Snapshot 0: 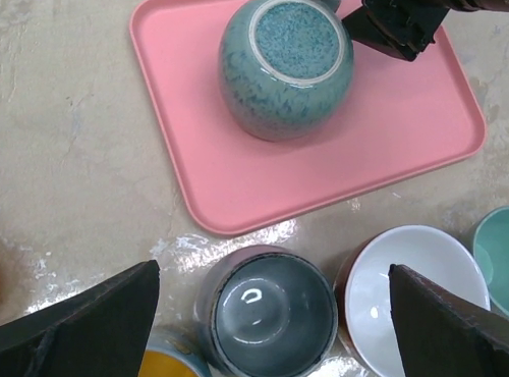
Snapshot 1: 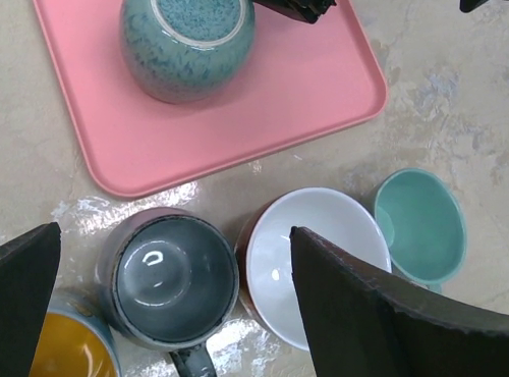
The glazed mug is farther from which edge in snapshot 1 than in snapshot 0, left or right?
Right.
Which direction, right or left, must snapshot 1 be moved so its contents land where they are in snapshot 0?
Right.
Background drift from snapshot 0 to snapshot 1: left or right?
Left.
